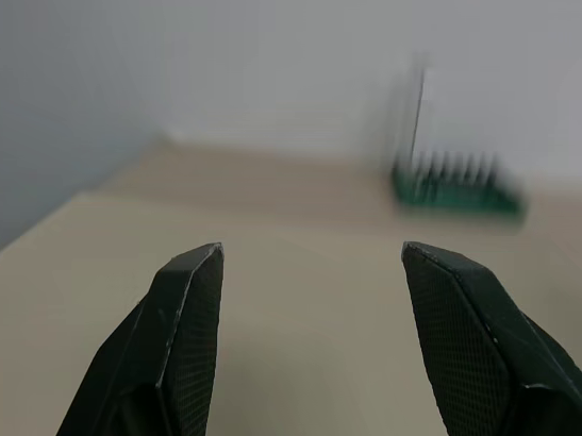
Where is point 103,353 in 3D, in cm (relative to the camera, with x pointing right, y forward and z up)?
(-2.9, 6.3, -2.1)

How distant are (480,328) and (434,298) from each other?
18 mm

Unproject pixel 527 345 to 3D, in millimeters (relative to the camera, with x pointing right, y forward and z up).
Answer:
(35, 63, -19)

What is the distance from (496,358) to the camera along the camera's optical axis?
0.204ft

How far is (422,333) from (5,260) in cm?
39.6

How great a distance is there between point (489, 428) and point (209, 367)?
0.048 metres

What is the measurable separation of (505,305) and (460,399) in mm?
18

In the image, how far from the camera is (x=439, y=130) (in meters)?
0.587

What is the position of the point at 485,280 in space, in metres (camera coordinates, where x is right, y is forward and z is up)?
(0.034, 0.075, -0.011)

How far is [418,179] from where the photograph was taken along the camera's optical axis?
59.1 centimetres

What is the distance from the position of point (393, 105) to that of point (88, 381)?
577mm

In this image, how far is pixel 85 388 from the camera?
59 mm

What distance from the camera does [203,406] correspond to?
0.075 m

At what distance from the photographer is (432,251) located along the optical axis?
0.092 metres

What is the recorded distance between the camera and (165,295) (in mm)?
70

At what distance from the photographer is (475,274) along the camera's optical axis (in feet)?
0.250

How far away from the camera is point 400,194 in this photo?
58.2 centimetres

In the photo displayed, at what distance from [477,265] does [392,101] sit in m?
0.539
